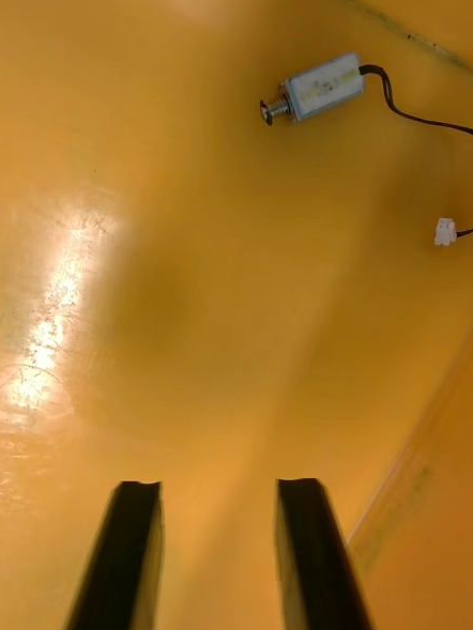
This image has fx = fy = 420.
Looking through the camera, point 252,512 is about 16.1 centimeters away.
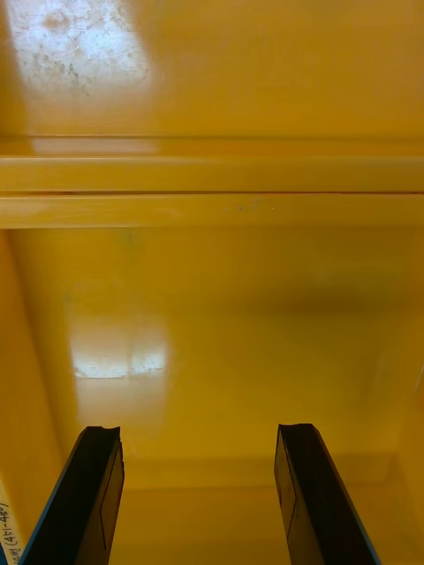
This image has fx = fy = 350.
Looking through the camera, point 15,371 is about 23.5 centimeters away.
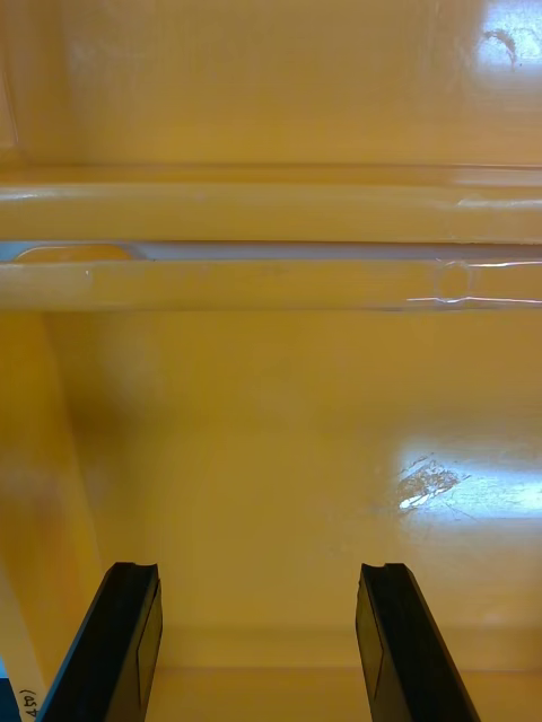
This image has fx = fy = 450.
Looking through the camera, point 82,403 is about 21.8 centimeters away.
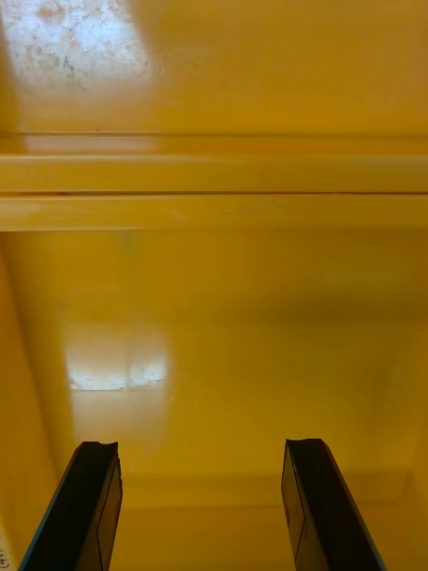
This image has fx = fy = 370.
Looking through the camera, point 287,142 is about 19.3 centimeters away.
